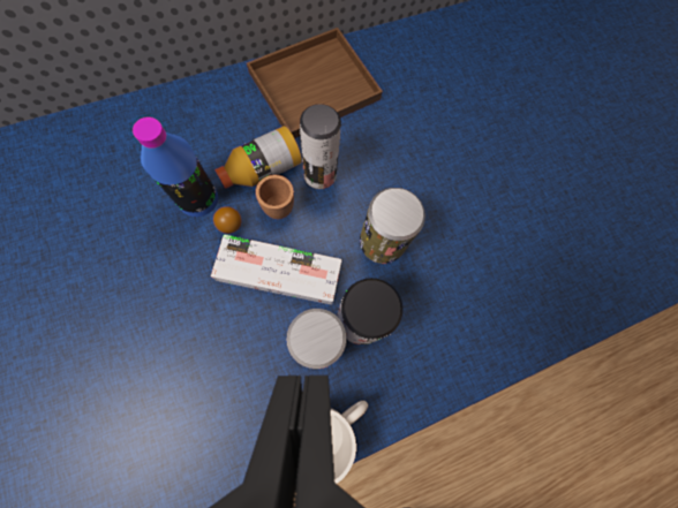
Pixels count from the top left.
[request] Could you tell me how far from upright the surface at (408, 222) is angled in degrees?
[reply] 90°
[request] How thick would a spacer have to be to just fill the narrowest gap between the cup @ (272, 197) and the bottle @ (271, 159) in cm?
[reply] 1.0 cm
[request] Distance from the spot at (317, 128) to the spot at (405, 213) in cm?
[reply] 15.4 cm
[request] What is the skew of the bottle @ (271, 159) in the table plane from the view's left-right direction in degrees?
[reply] 31°
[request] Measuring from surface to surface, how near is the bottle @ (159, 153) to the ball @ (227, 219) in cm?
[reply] 1.9 cm
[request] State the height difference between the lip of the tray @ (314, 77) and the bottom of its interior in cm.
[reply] 1.6 cm
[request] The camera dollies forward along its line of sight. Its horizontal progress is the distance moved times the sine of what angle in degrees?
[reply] 19°
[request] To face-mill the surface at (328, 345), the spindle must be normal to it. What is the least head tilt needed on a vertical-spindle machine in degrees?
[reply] 0°
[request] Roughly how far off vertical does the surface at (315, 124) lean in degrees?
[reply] 90°
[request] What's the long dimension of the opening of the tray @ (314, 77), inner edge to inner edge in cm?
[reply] 17.3 cm
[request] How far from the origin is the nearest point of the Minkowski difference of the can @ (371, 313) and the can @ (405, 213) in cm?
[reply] 5.4 cm
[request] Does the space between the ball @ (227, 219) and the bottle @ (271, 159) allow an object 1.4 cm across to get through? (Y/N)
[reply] Y
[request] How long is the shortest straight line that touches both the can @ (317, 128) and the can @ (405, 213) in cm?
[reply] 8.8 cm
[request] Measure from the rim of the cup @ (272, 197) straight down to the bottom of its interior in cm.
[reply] 4.5 cm
